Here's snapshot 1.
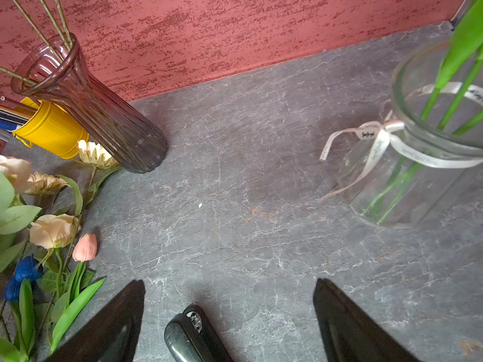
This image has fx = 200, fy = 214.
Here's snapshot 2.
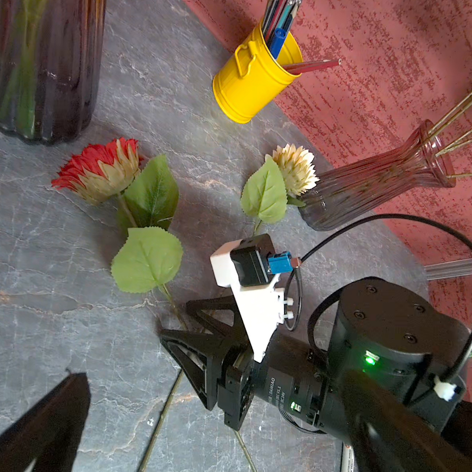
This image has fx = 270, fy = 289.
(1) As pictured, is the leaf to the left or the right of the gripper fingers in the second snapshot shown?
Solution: left
